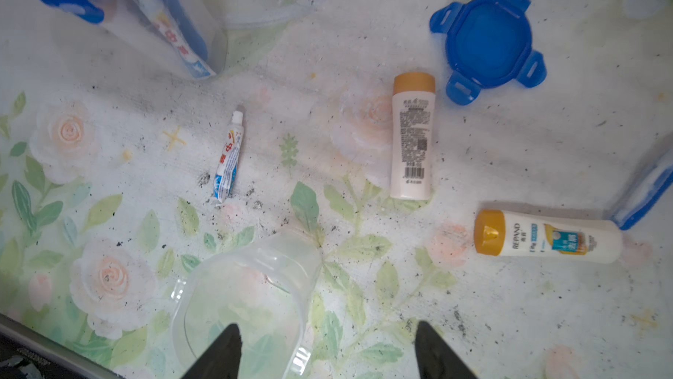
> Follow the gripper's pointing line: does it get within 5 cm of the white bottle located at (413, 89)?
no
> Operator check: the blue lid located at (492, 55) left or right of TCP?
right
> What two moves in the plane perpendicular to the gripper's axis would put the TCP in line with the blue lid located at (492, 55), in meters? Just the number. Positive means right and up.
[0.173, 0.090]
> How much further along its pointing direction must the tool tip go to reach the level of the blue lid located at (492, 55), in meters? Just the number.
0.233
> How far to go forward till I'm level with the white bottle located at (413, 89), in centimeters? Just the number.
20.7
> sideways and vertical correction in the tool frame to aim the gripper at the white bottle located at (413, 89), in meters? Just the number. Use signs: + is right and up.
[0.086, 0.061]
